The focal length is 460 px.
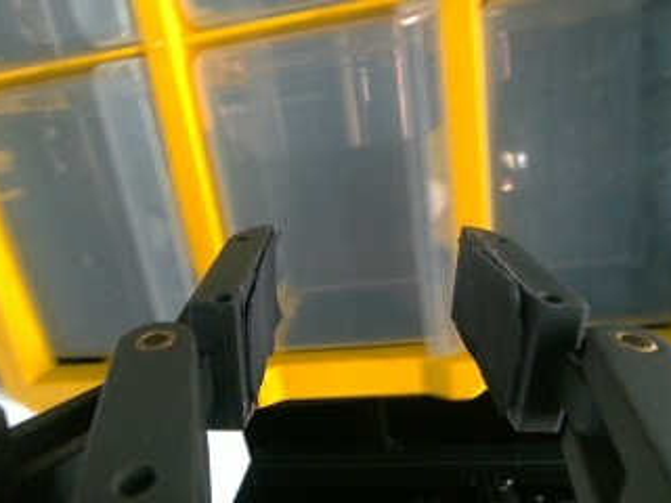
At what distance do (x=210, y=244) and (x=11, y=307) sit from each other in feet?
0.30

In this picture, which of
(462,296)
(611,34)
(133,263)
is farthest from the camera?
(133,263)

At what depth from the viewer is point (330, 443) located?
1280 mm

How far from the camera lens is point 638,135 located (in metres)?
0.15

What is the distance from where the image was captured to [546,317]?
74 millimetres

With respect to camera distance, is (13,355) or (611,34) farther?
(13,355)

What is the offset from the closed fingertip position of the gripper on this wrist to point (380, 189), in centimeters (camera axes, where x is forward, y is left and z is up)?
(4.6, -0.8, 2.8)

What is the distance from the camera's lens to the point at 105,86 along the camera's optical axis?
152mm

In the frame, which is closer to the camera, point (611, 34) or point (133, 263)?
point (611, 34)

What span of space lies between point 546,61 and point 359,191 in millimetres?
72

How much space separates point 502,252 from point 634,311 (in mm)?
105

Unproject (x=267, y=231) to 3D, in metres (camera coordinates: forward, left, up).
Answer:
(0.104, 0.016, 0.005)

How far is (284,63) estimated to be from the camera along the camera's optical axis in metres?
0.15

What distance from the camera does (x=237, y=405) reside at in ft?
0.25

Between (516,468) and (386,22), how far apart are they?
133.2 cm

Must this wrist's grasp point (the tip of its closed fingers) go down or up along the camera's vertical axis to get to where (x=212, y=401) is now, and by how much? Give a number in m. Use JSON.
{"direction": "down", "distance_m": 0.019}

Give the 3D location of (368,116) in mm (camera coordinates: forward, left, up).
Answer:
(151, -11, 45)

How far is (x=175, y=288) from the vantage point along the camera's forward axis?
0.564 ft

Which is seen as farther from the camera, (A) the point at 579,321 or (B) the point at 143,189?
(B) the point at 143,189

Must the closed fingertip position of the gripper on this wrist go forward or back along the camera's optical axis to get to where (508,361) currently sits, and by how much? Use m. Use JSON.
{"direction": "back", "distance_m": 0.031}

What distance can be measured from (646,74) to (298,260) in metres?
0.13

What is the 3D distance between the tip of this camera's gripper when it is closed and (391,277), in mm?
56

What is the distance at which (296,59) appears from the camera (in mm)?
150

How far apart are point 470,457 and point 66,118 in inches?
51.13

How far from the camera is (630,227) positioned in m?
0.16

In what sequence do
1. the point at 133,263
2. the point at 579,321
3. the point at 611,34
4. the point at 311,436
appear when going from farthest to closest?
the point at 311,436
the point at 133,263
the point at 611,34
the point at 579,321

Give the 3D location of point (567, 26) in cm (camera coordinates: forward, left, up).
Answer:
(14.0, -7.1, 6.9)
